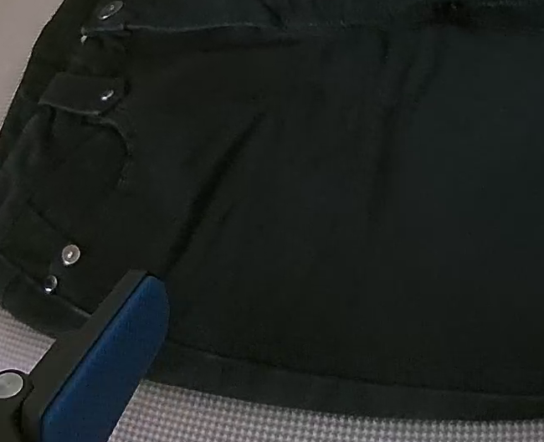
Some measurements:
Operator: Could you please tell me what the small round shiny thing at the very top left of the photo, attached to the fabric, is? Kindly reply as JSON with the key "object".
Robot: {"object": "metal button"}
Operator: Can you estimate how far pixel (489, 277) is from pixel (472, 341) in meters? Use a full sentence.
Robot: From pixel (472, 341) to pixel (489, 277) it is 0.028 m.
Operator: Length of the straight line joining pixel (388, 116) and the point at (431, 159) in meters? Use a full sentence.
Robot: Pixel (388, 116) and the point at (431, 159) sit about 0.031 m from each other.
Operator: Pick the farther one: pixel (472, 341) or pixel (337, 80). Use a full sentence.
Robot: Between pixel (472, 341) and pixel (337, 80), the more distant from the lens is pixel (337, 80).
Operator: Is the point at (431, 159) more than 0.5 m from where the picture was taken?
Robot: No.
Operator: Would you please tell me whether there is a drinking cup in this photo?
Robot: No, there isn't.
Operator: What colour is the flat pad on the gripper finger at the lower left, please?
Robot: Dark blue
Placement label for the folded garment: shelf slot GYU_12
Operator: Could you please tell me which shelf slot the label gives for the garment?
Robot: GYU_12
